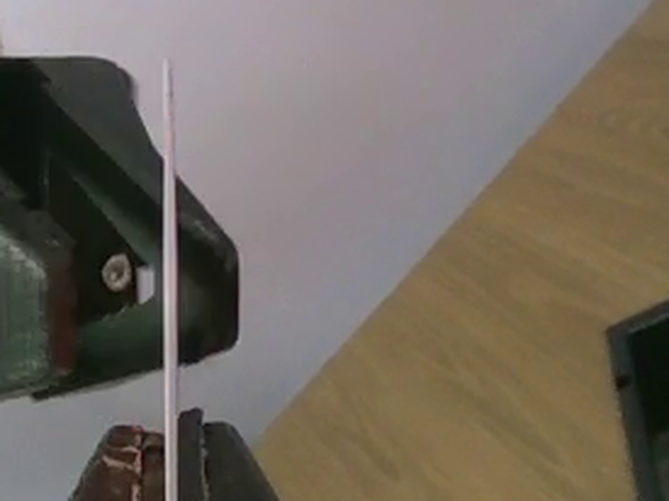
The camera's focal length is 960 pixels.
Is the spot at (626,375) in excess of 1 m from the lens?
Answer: no
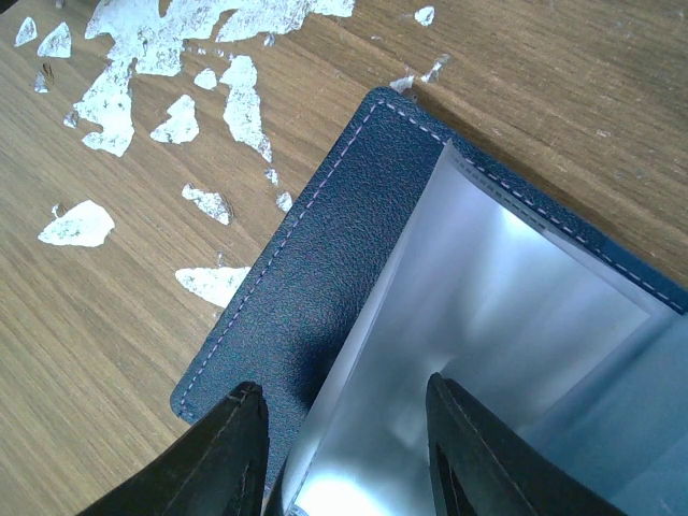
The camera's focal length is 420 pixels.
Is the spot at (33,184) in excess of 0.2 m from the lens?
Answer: no
